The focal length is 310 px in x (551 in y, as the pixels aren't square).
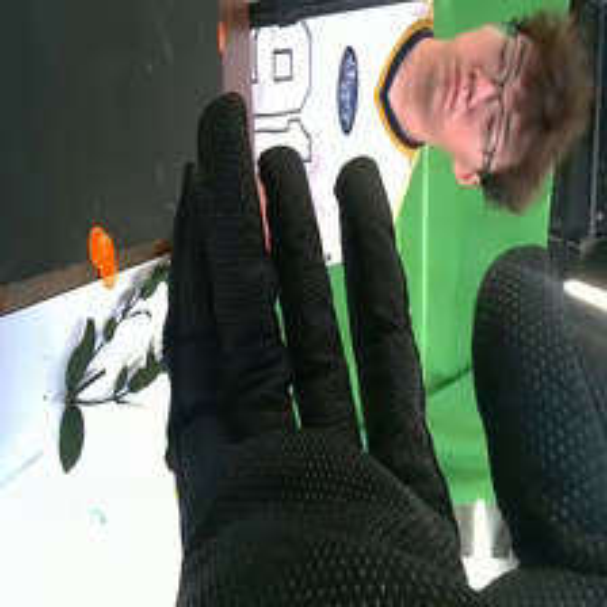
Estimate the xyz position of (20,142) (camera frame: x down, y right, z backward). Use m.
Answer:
(-0.038, -0.121, -0.128)

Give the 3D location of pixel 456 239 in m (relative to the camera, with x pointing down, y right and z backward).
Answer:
(-0.135, 0.585, -1.188)

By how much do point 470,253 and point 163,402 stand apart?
122.5 centimetres

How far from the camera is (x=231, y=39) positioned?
1.210ft

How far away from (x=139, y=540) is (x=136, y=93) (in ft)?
0.545

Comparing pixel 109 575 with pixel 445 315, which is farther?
pixel 445 315

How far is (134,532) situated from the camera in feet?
0.643

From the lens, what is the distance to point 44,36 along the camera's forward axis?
13.9cm

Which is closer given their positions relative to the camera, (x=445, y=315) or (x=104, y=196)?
(x=104, y=196)

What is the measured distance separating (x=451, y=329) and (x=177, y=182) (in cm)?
120.3

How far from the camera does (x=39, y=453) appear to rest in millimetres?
136

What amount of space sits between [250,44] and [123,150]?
0.314 metres

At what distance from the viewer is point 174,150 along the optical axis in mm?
242

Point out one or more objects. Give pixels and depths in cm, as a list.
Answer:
- leafy stem (82, 356): 15.8 cm

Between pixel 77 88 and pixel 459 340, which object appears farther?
pixel 459 340

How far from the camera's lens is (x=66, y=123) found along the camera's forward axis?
0.149 metres

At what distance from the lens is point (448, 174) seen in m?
1.171

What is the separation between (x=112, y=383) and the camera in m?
0.177
